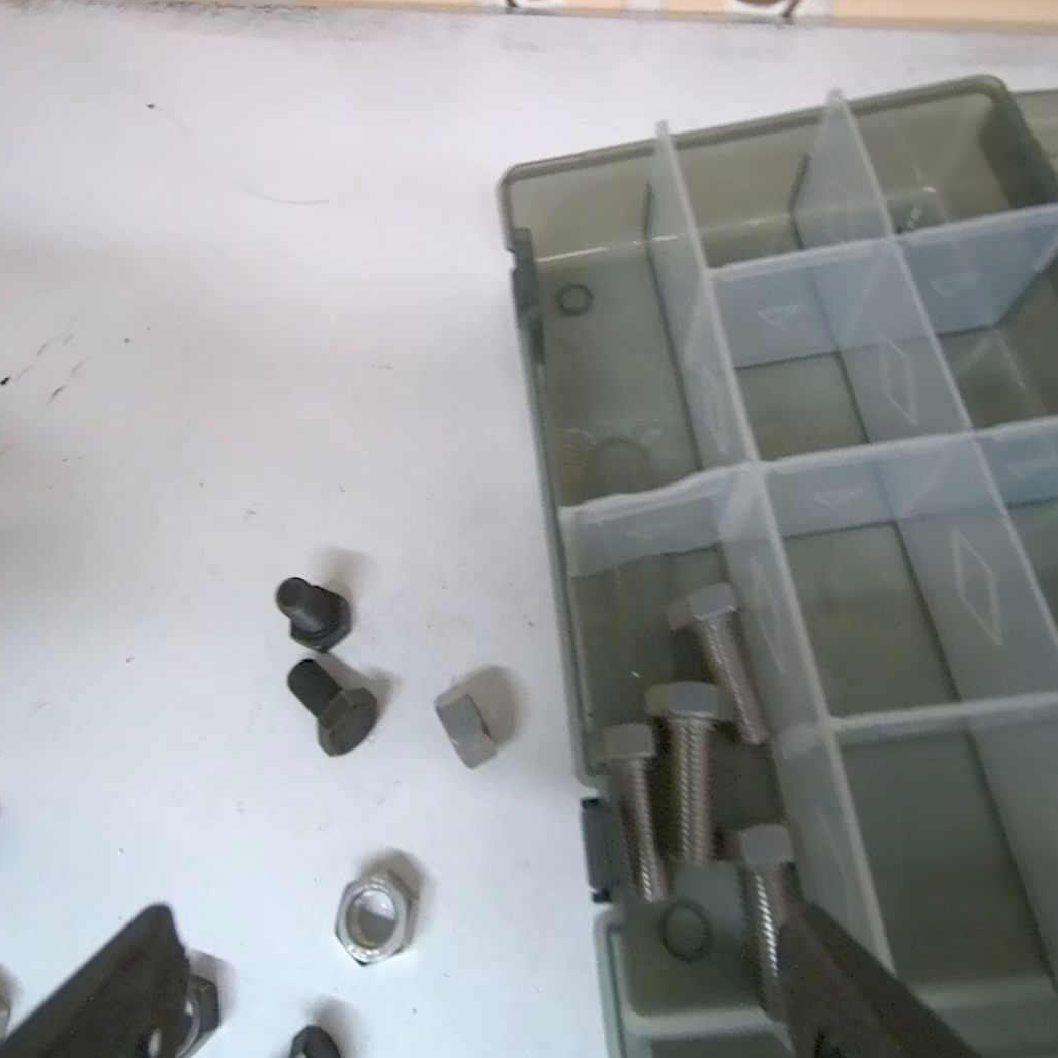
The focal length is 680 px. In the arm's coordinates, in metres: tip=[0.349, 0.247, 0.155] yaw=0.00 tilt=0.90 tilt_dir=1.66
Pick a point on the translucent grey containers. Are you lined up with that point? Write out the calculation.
Translucent grey containers: at (884, 469)
Where the gripper would land if lowered vertically: (527, 912)
Offset right in the image ~ 0.119 m
Offset up in the image ~ 0.118 m
Image right, in the arm's axes = (cos(yaw), sin(yaw)) = (cos(0.00), sin(0.00)) = (1.000, 0.000)
Image up, in the arm's axes = (-sin(yaw), cos(yaw)) = (0.000, 1.000)
Move = offset right * image right + offset up * image up = 0.119 * (1.000, 0.000) + 0.118 * (0.000, 1.000) = (0.119, 0.118) m
New position = tip + move = (0.349, 0.247) + (0.119, 0.118) = (0.468, 0.365) m
Distance to move = sqrt(0.119**2 + 0.118**2) = 0.168 m
Lined up (within 0.02 m)? 0.168 >= 0.02, so no
